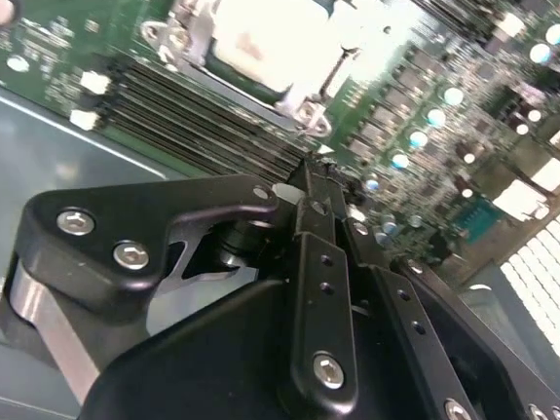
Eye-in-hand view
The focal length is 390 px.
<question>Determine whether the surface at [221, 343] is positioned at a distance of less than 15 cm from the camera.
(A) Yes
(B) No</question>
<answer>(A)</answer>
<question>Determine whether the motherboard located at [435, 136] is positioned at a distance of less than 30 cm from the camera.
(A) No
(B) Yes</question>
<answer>(B)</answer>
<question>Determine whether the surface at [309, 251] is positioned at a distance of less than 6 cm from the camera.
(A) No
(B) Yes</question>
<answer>(A)</answer>
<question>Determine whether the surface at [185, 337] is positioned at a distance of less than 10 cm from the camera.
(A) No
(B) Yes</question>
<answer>(B)</answer>
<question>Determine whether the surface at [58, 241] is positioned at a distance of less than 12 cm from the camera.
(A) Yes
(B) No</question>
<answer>(A)</answer>
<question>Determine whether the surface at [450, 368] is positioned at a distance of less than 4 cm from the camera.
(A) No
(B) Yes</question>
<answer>(A)</answer>
